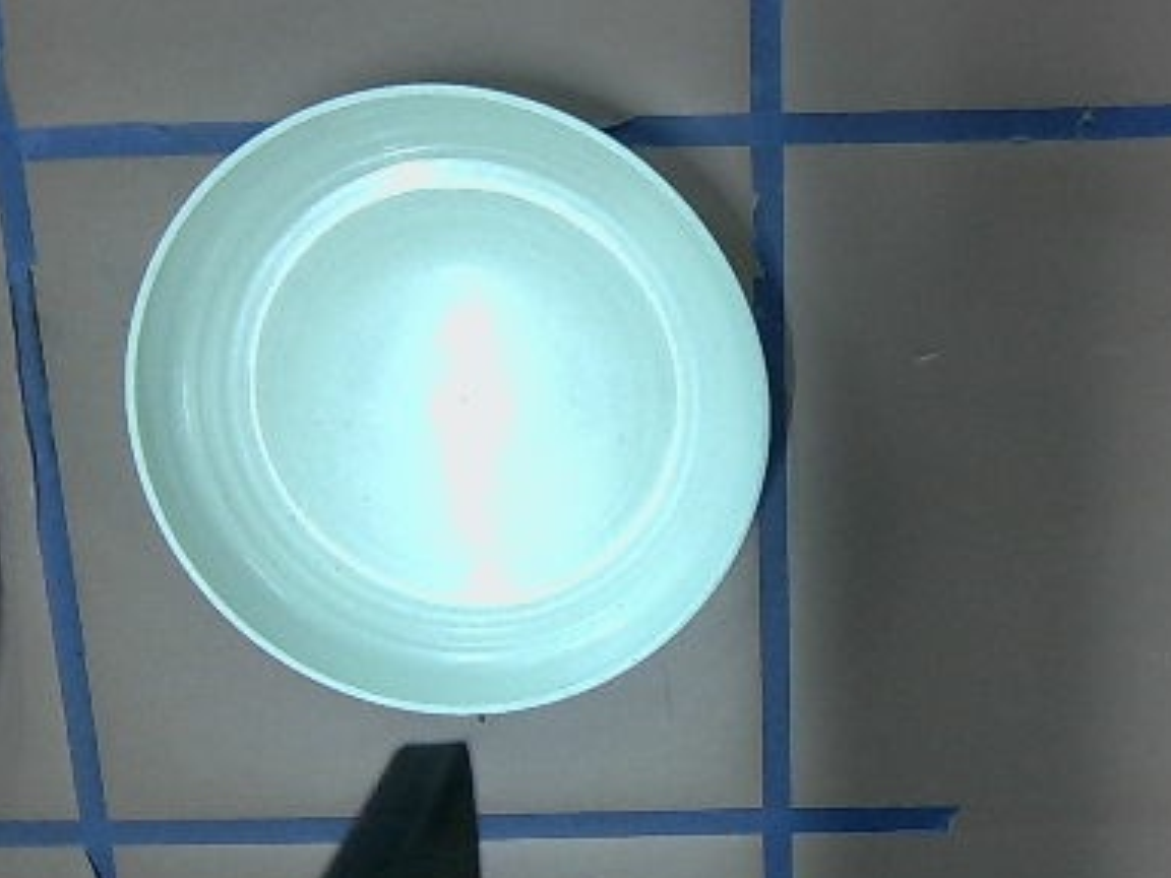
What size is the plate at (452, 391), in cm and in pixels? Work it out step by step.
Actual size ≈ 19.8 cm
Edges: (126, 400), (769, 400)
Size in pixels = 769 - 126 = 643 px
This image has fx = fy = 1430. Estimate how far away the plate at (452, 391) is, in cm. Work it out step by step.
Distance from the camera = focal length · actual size / size in pixels = 1430 · 19.8 / 643 = 44.0 cm
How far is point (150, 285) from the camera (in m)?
0.43
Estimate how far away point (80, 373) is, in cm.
45.9
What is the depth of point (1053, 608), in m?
0.48
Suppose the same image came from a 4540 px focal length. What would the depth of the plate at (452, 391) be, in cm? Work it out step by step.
Distance from the camera = focal length · actual size / size in pixels = 4540 · 19.8 / 643 = 139.8 cm
